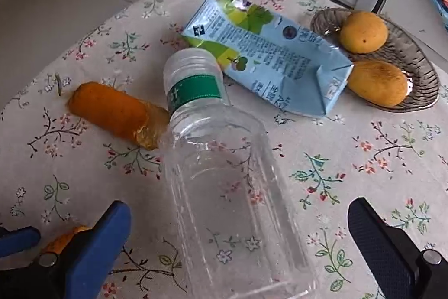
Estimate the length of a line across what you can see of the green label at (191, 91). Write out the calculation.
Physical span ≈ 3.2 cm
Edge pixels: (167, 99), (217, 83)
Apparent span = √((217 − 167)² + (99 − 83)²) = 52 px
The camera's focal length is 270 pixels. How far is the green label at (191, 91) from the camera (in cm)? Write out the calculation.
Distance from the camera = focal length × physical span ÷ apparent span = 270 × 3.2 ÷ 52 = 16.6 cm
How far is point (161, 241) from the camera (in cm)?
14.5
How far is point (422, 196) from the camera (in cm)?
17.5
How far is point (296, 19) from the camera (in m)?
0.268
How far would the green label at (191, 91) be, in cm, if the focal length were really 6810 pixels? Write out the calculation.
Distance from the camera = focal length × physical span ÷ apparent span = 6810 × 3.2 ÷ 52 = 419.1 cm
